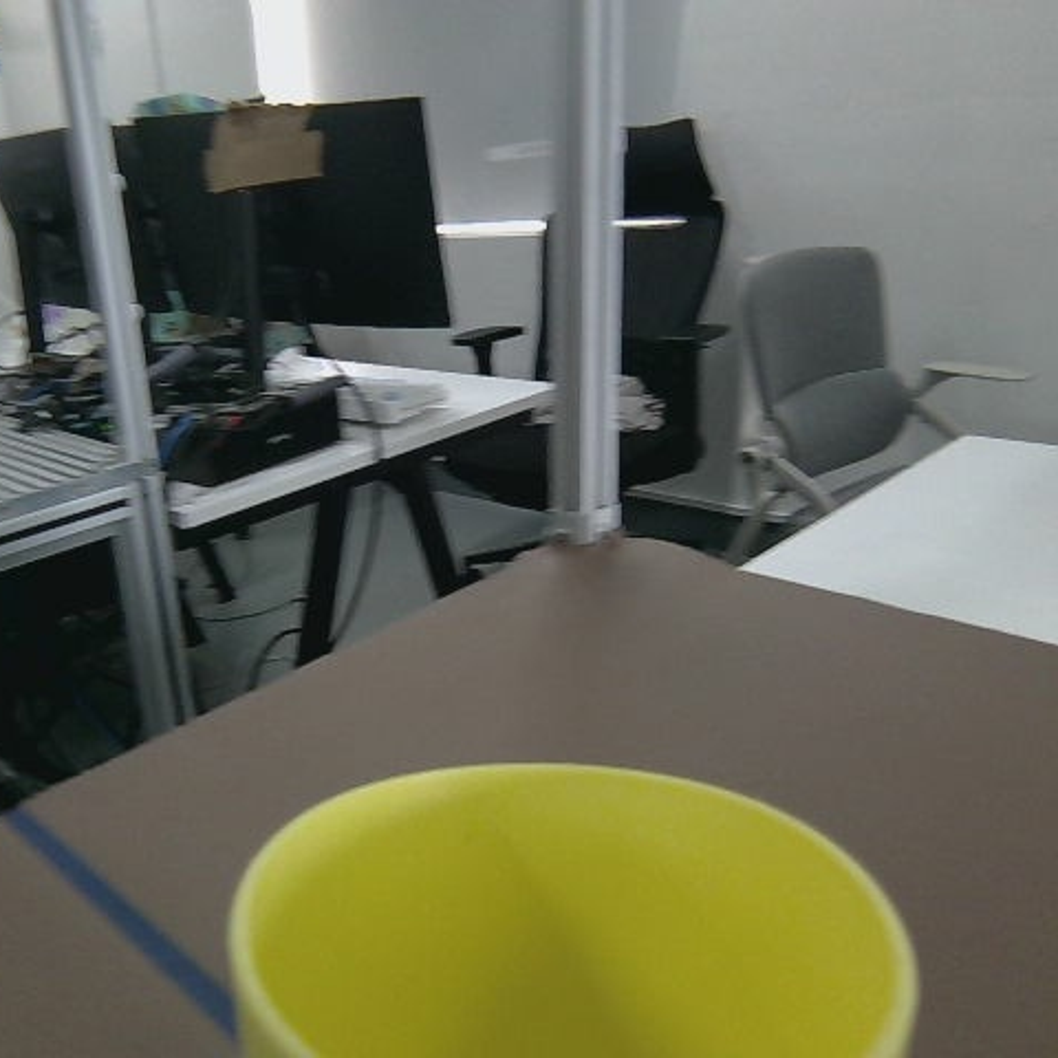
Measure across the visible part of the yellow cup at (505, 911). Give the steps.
True span ≈ 7.7 cm
Edge pixels: (232, 911), (893, 911)
Span in pixels = 893 − 232 = 661 px
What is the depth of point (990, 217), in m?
2.317
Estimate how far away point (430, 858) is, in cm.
14.4
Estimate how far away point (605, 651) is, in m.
0.591
